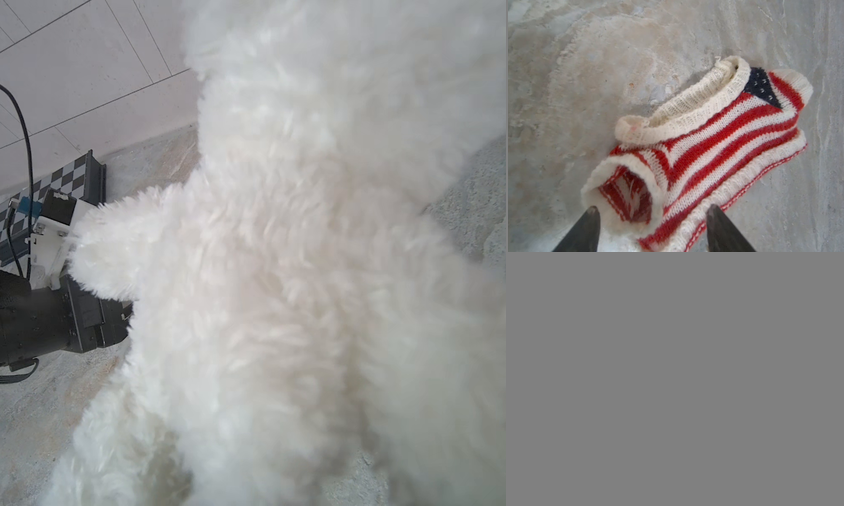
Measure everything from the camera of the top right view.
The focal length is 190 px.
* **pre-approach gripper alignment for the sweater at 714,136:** 50 mm right and 0 mm up.
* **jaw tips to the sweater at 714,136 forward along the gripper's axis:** 62 mm.
